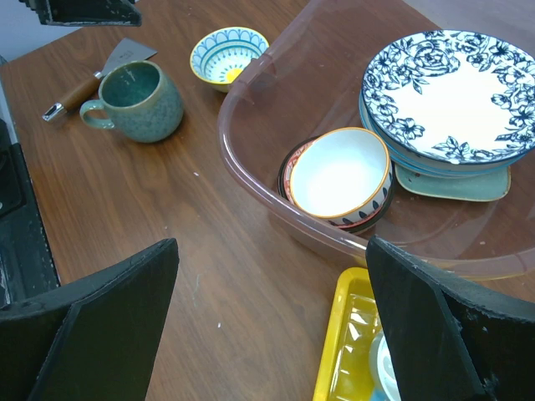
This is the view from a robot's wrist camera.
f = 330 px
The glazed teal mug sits 37.0 cm from the gripper's fingertips.
